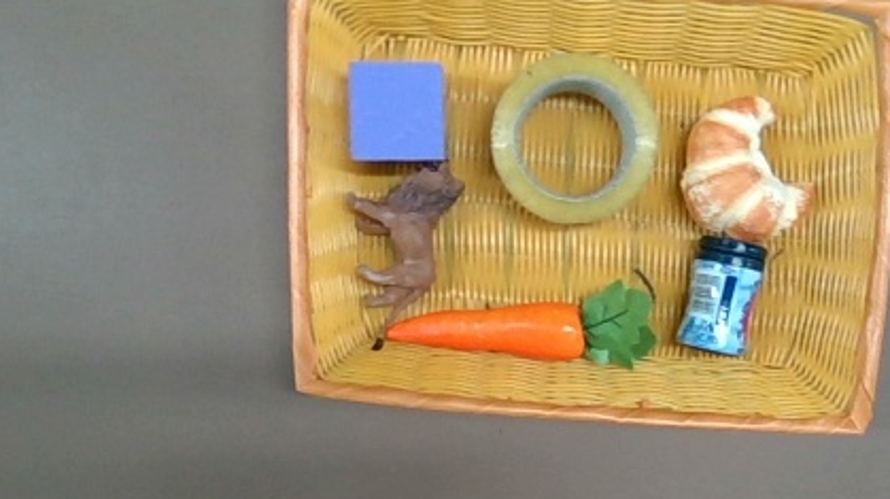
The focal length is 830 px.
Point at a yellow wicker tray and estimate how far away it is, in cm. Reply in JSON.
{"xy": [702, 43], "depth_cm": 56.1}
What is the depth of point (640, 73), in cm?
58.7
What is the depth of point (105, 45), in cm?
58.6
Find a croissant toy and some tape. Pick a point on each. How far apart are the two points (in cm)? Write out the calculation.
Croissant toy: pixel (733, 192), depth ≈ 55.3 cm
Tape: pixel (570, 73), depth ≈ 54.1 cm
Gap in the image plane ≈ 13.4 cm
Depth gap = 55.3 - 54.1 = 1.2 cm
Straight-line distance = √(gap in the image plane² + depth gap²) = √(13.4² + 1.2²) = 13.5 cm
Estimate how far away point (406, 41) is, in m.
0.58
